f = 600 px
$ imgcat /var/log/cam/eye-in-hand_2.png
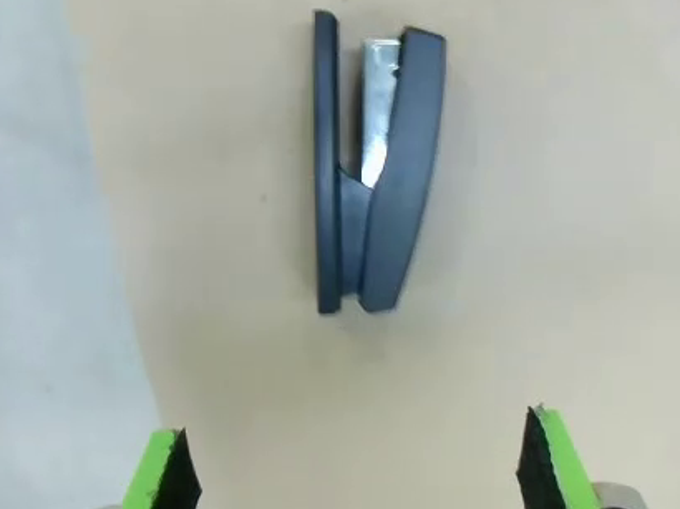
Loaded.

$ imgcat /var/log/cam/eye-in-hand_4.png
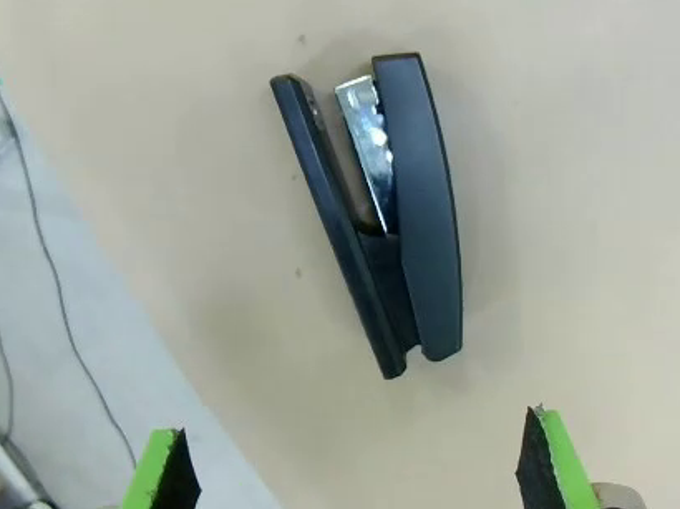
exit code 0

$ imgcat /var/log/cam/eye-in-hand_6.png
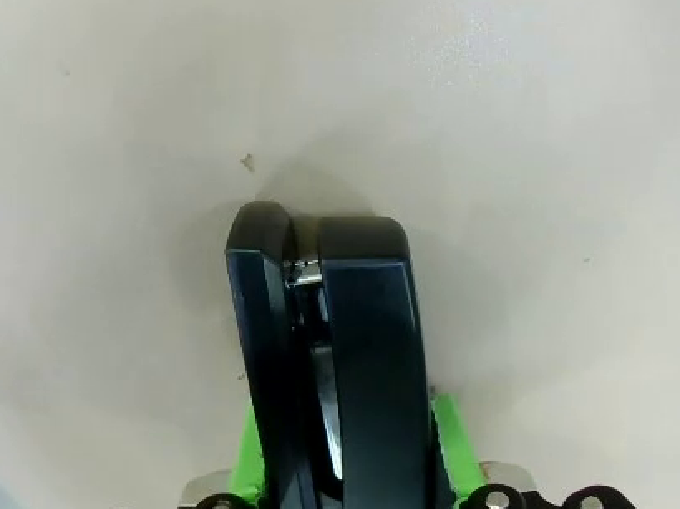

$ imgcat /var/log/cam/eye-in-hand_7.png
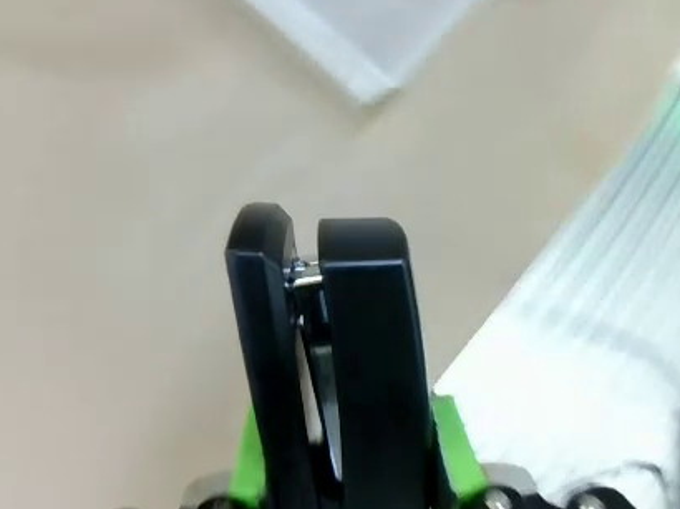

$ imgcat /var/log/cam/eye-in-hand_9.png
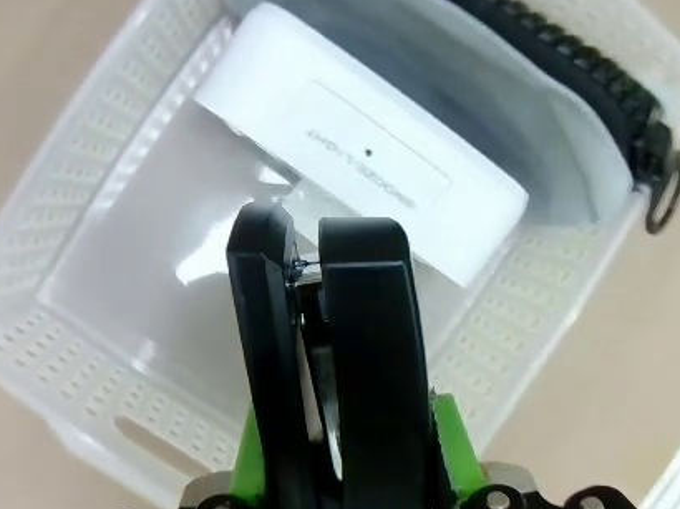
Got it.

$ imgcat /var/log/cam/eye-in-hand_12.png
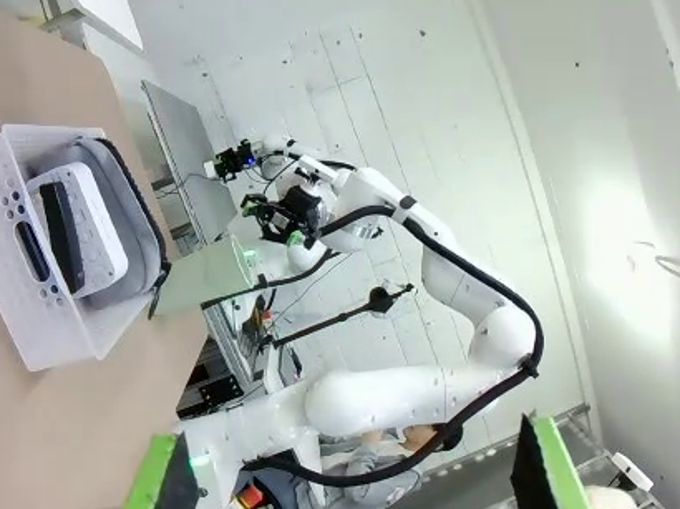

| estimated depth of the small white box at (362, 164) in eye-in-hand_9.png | 220 millimeters |
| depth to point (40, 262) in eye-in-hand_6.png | 137 millimeters |
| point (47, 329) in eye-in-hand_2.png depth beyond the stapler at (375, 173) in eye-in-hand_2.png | 999 millimeters |
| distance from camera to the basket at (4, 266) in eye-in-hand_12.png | 454 millimeters |
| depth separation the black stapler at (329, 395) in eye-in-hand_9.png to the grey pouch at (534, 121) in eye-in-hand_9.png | 94 millimeters |
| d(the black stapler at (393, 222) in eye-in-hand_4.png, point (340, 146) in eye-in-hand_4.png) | 39 millimeters |
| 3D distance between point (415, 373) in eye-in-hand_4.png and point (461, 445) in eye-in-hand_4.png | 42 millimeters |
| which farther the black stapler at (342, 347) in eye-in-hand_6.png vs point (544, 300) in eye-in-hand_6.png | point (544, 300) in eye-in-hand_6.png |
